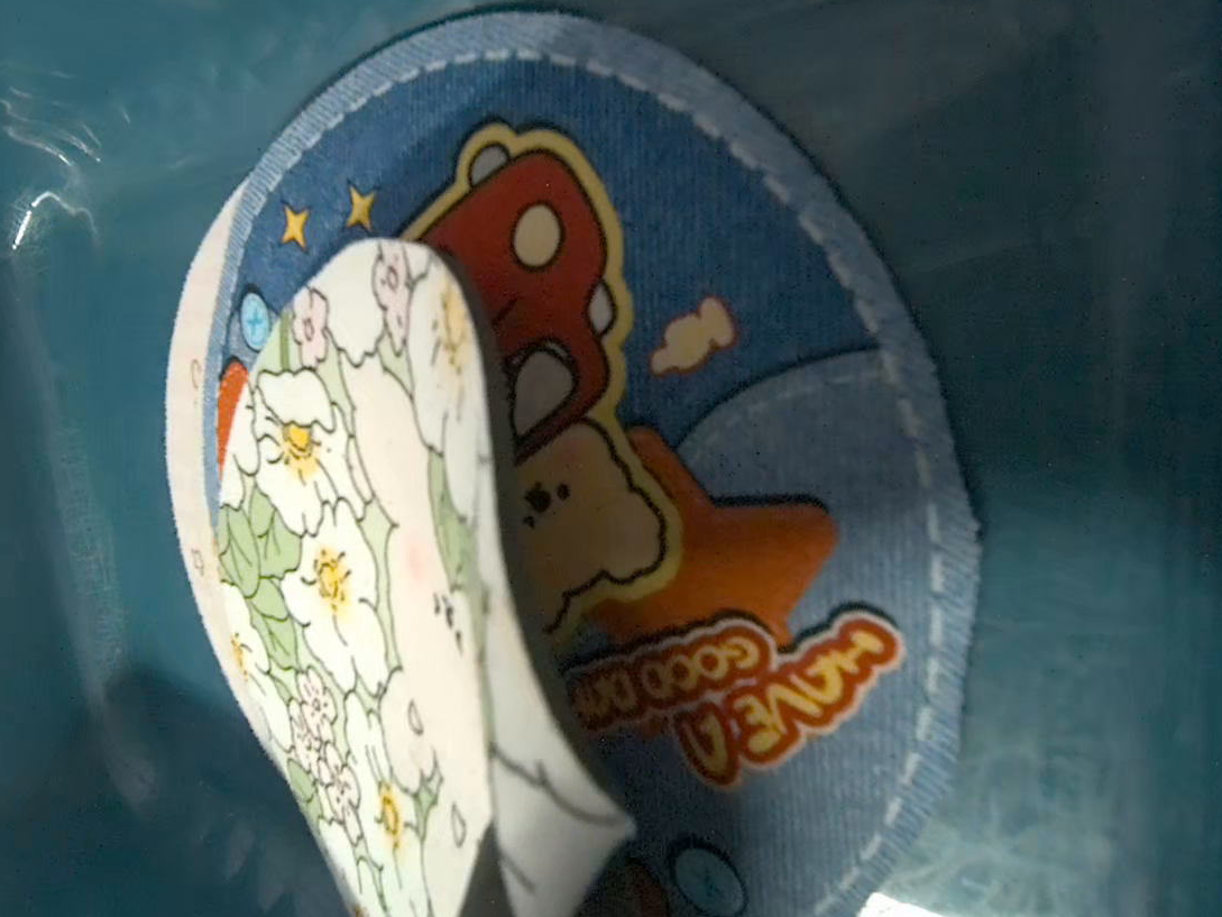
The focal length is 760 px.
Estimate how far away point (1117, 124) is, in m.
0.084
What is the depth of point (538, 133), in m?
0.124
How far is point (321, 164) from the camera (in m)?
0.155
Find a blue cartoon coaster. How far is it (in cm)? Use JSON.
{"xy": [744, 544], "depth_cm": 11.4}
